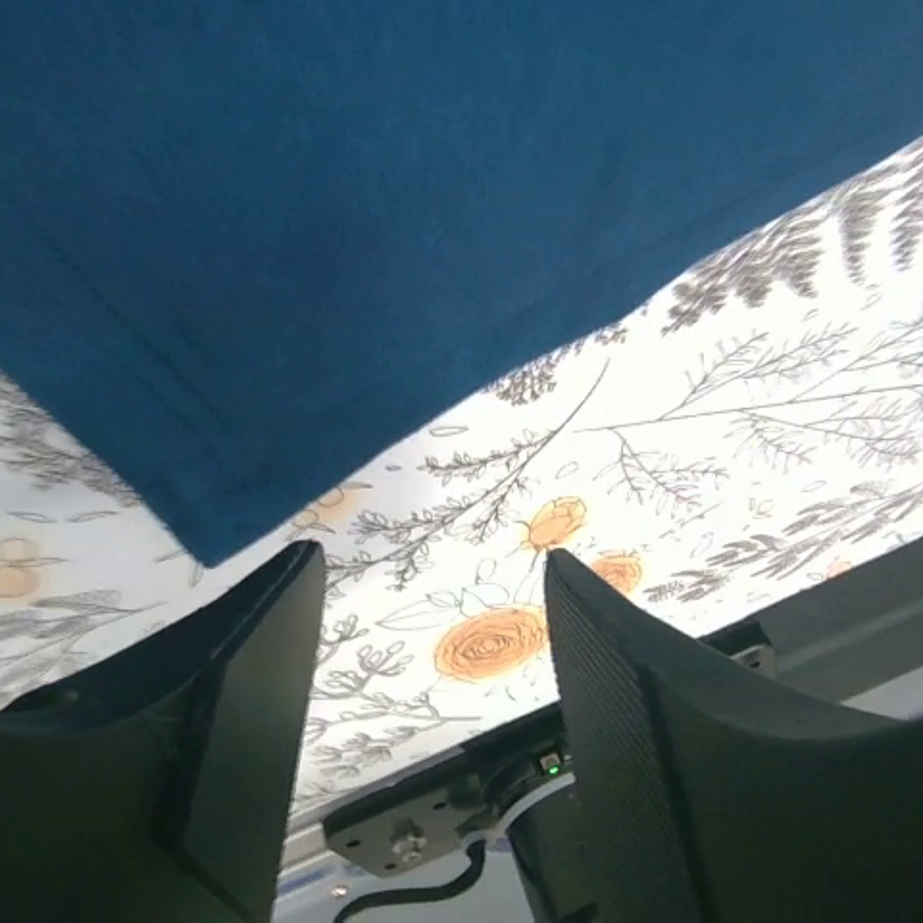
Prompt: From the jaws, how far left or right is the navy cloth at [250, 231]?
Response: 1.2in left

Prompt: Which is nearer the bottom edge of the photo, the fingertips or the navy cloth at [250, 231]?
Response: the fingertips

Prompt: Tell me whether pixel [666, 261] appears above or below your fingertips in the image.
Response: above

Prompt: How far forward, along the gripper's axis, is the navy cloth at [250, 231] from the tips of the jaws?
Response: 1.4in

